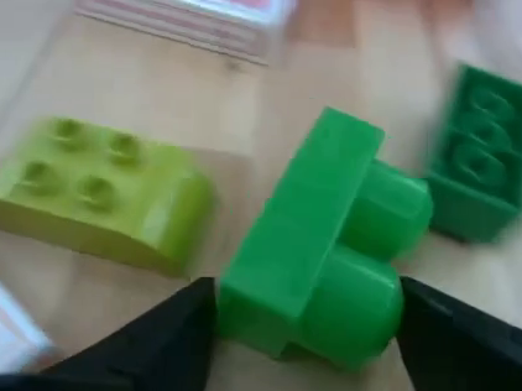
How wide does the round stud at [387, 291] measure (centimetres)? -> 2.1 centimetres
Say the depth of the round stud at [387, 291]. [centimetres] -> 8.9 centimetres
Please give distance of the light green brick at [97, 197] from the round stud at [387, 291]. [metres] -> 0.074 metres
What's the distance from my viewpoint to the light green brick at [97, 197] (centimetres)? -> 10.1 centimetres
